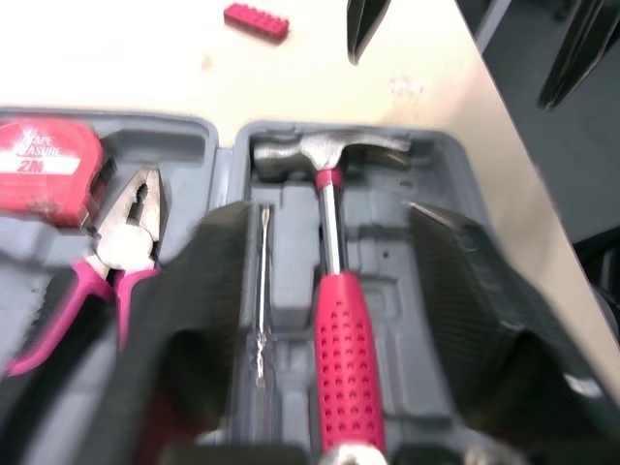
straight-line distance the red tape measure at (44, 170) to the surface at (282, 263): 0.116 meters.
depth of the hammer at (339, 368): 0.115 meters.
lens-to-surface at (265, 427) distance: 0.123 meters.
farther item, the thin screwdriver at (259, 319) vs the surface at (529, 250): The surface at (529, 250).
